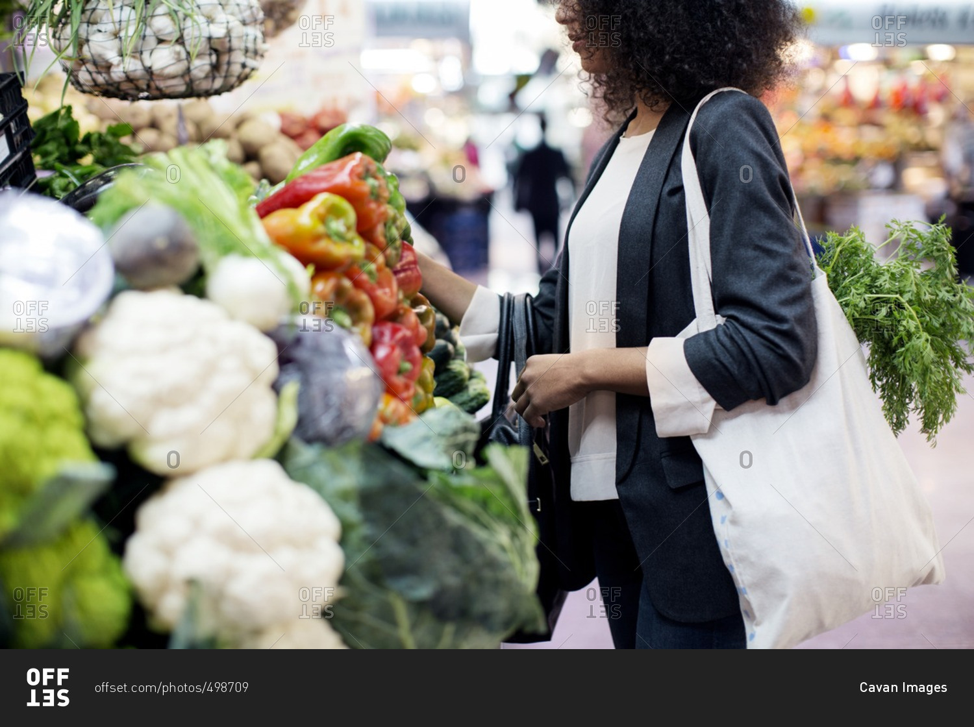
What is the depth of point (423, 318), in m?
1.371
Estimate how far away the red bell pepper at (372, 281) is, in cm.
111.9
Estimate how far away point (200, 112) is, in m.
2.799
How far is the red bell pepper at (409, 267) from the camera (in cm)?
127.1
